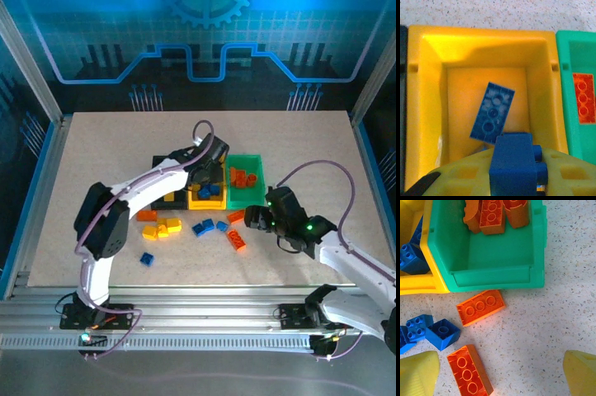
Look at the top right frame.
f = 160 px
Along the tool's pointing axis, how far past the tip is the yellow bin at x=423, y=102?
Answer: 3.5 cm or so.
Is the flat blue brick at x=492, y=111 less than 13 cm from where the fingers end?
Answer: Yes.
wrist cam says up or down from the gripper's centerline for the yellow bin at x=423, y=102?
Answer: Needs to go up.
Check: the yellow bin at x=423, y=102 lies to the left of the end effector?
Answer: Yes.
